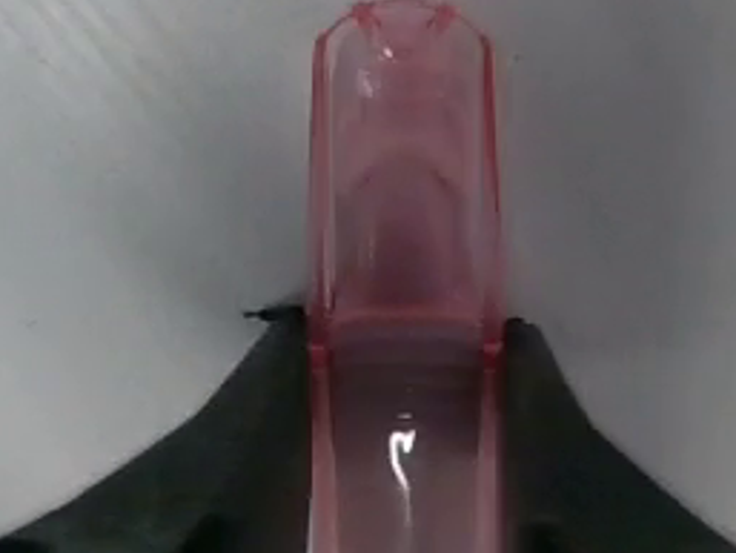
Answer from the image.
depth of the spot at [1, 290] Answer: 15.1 cm
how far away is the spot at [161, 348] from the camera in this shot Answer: 15.3 cm
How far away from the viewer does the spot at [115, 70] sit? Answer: 13.5 cm
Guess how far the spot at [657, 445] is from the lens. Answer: 15.5 cm
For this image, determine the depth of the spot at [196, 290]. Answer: 14.9 cm
